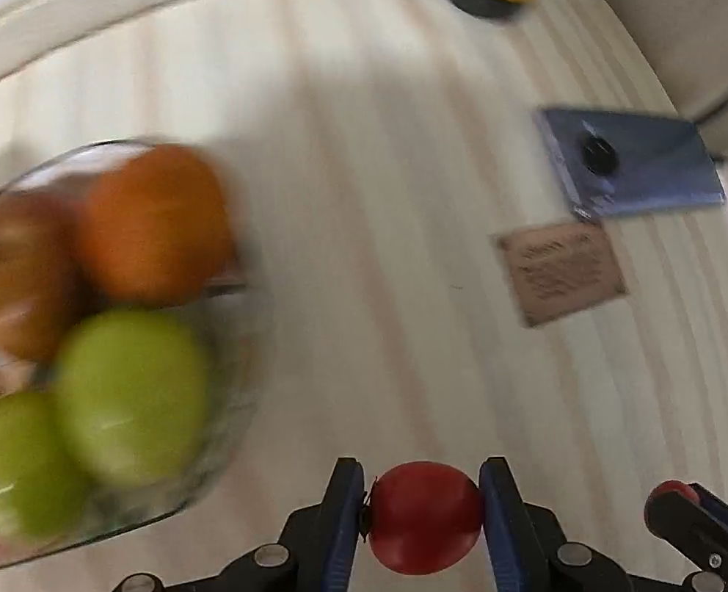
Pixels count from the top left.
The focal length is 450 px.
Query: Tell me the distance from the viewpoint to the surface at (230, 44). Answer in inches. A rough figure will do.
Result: That's 9 inches.
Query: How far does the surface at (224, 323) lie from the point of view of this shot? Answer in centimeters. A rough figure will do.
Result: Approximately 16 centimeters.
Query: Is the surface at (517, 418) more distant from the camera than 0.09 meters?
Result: Yep.
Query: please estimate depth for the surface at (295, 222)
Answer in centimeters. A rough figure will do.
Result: Roughly 20 centimeters.
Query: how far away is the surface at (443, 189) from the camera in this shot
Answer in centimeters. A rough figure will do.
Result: 22 centimeters, roughly.
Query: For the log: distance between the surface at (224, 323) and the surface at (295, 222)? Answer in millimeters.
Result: Estimated: 60 millimeters.
